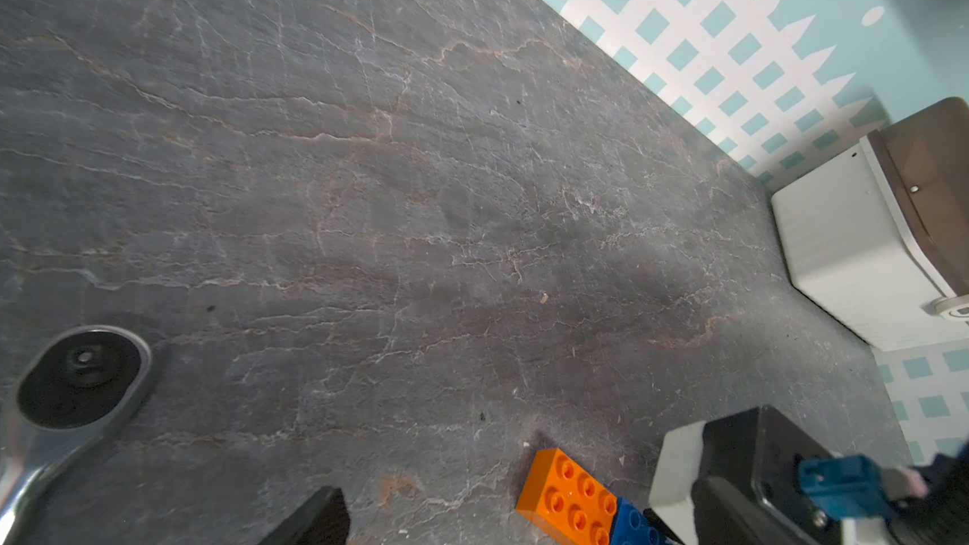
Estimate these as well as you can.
Operator: Does the direction the gripper faces take it within 4.4cm of the orange brick?
Robot: no
Operator: Tell me how much farther the gripper must advance to line up with the orange brick.
Robot: 6.5cm forward.
